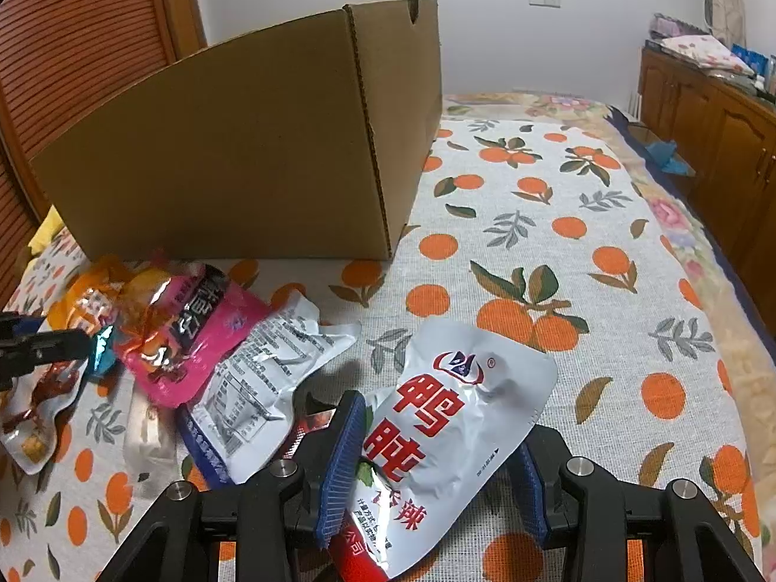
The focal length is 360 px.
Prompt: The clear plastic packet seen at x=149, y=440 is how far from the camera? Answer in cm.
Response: 10.6

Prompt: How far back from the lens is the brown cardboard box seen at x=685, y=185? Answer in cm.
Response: 123.7

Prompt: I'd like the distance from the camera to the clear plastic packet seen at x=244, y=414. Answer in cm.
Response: 11.4

